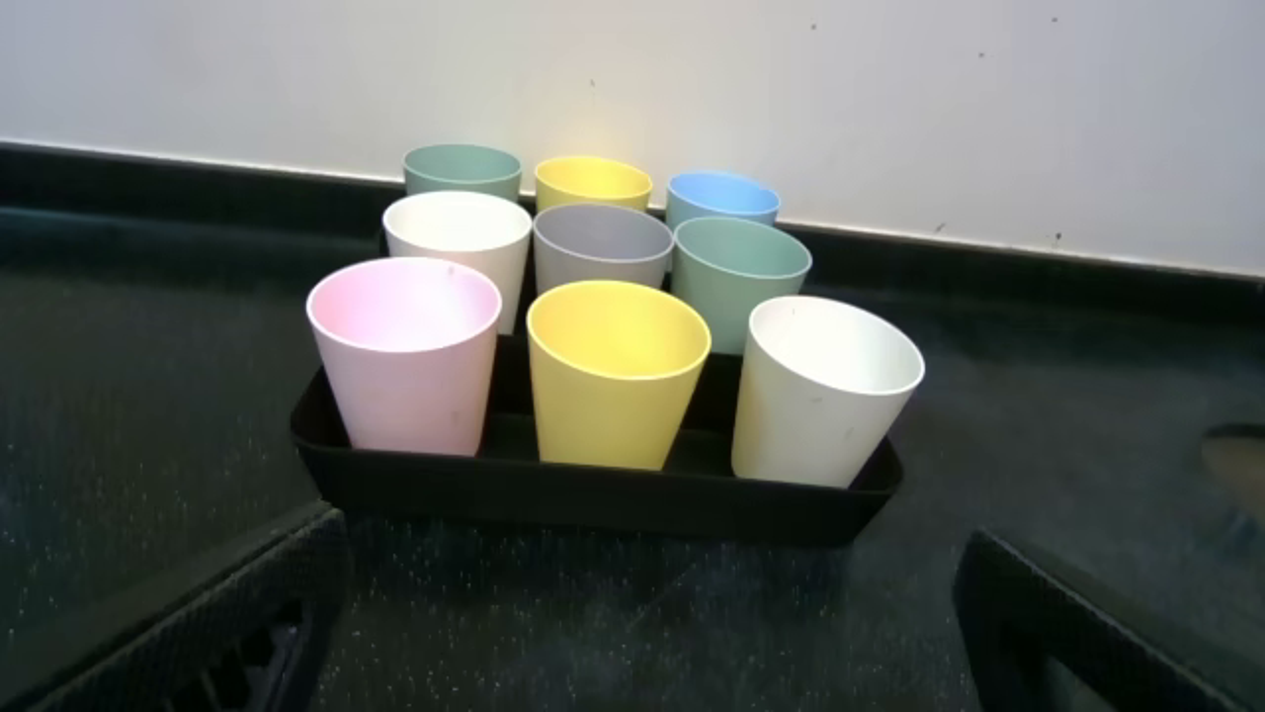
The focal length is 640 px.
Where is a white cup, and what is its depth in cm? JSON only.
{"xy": [825, 392], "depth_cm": 25.8}
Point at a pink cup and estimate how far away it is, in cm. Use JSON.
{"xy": [406, 356], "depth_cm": 23.4}
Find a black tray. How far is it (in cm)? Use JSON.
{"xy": [591, 501], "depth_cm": 27.7}
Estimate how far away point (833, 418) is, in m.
0.26
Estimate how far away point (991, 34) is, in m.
0.48
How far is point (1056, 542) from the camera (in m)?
0.32
